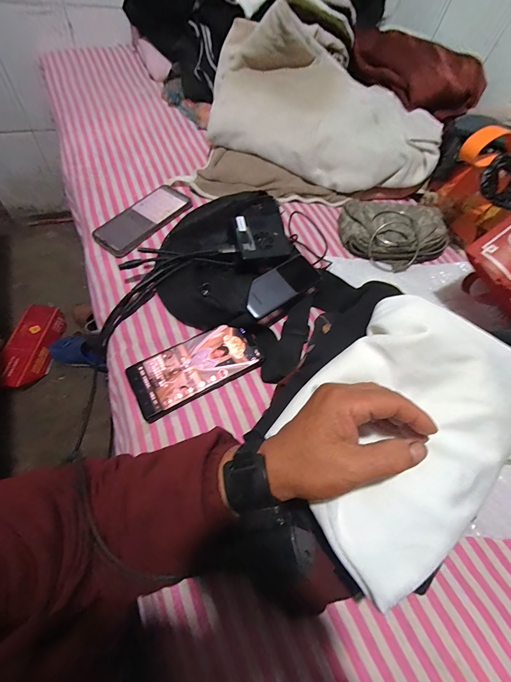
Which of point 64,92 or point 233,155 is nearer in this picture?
point 233,155

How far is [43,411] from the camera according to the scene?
0.880 meters

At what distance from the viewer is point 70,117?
0.665m

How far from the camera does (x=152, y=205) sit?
0.525 m

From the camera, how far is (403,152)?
22.79 inches

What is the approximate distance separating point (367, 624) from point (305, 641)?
0.059 m

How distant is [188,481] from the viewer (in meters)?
0.241

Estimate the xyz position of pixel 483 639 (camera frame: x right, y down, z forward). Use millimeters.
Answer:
(211, 276, 282)

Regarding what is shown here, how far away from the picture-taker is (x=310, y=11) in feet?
1.938

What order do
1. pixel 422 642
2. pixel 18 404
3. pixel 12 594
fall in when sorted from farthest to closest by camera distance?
pixel 18 404 → pixel 422 642 → pixel 12 594

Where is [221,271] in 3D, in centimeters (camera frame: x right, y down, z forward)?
(-5.1, -10.4, 45.8)

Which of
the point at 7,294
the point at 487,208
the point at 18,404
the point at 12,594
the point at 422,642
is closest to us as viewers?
the point at 12,594

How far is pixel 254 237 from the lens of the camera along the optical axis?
0.444 metres

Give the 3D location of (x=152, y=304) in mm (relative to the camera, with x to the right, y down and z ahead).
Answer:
(-147, -51, 436)

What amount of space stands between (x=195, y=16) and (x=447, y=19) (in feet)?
2.310

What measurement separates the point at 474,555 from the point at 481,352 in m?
0.218

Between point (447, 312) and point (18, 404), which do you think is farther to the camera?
point (18, 404)

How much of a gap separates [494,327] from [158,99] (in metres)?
0.834

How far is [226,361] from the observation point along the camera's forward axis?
1.282 ft

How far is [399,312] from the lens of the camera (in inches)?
11.97

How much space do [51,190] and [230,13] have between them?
951 millimetres

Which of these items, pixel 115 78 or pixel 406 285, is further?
pixel 115 78

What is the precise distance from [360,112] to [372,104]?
4.5 centimetres
